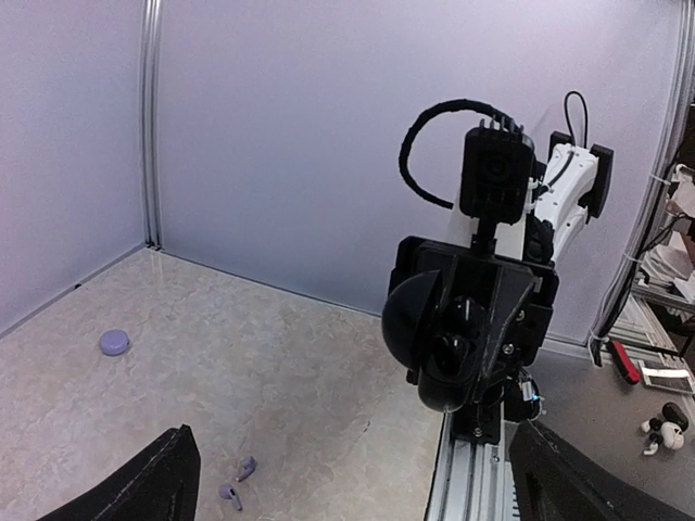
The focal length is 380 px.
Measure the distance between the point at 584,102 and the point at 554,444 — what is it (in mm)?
622

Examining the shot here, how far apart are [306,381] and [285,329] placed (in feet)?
0.411

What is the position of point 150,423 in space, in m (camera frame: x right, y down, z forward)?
(-0.252, 0.206, 0.412)

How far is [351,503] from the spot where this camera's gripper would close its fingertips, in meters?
0.345

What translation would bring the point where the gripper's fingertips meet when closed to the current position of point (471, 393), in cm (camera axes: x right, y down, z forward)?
(4.8, 0.3, 4.9)

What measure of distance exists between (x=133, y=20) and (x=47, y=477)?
2.697 ft

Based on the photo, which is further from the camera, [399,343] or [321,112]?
[321,112]

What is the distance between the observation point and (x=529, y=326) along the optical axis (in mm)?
208

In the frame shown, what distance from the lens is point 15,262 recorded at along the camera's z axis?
1.658 feet

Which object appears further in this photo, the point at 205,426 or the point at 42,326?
the point at 42,326

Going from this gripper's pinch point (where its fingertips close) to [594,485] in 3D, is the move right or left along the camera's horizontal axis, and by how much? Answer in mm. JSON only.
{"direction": "right", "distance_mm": 49}

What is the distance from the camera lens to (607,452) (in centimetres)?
42.7

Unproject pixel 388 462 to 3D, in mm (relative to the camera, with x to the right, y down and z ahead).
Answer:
(47, 244, 420)

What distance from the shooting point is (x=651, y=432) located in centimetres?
45.0

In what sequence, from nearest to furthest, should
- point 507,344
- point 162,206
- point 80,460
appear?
point 507,344 < point 80,460 < point 162,206

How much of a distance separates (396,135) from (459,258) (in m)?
0.472

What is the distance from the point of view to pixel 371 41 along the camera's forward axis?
1.875ft

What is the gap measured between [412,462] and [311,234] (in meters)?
0.473

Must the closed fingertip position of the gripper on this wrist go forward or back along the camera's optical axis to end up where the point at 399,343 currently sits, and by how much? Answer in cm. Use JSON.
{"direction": "forward", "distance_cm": 4.1}

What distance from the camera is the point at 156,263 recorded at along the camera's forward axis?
2.490ft

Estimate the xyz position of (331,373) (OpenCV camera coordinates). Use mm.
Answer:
(-25, 166, 549)

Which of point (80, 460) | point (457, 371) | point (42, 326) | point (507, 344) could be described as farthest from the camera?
point (42, 326)

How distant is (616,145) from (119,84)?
3.122ft

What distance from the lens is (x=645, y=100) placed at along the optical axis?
0.466m

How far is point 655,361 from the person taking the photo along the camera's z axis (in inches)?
24.38

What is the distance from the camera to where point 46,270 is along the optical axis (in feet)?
1.905

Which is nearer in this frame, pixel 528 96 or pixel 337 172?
pixel 528 96
